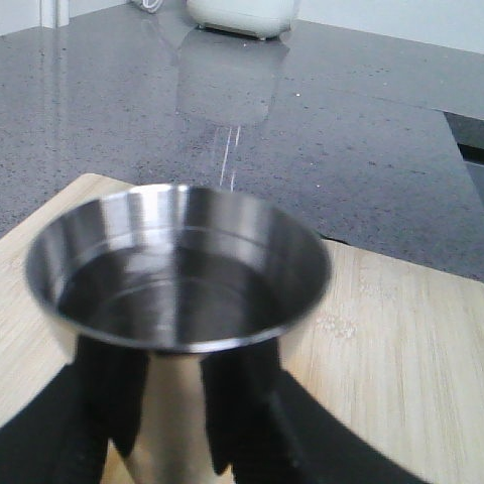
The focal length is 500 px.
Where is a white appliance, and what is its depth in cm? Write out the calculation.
Location: (261, 19)
Edge pixels: (195, 19), (291, 19)
Span in pixels = 291 - 195 = 96 px
True span ≈ 17.7 cm
Depth = focal length × true span / span in pixels = 500 × 17.7 / 96 = 92.2 cm
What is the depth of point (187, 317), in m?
0.101
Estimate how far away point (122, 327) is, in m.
0.098
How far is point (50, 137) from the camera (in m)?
0.451
